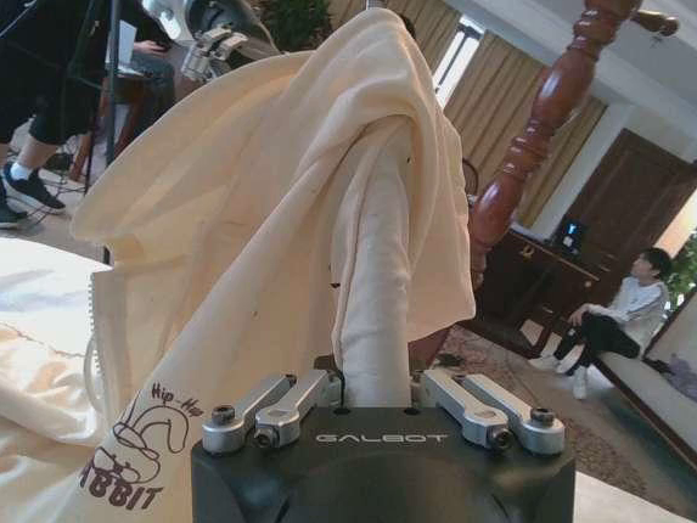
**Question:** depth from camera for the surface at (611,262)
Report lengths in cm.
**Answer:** About 460.8 cm from the camera.

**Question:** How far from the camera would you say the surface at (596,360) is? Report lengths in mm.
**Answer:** Estimated at 3520 mm.

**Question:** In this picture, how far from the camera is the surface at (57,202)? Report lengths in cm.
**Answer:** 205.5 cm, roughly.

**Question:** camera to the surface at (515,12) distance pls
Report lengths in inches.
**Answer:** Estimated at 160.5 in.

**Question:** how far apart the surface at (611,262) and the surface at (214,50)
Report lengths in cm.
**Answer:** I'd say 500.0 cm.

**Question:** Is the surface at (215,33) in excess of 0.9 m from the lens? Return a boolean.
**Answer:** False

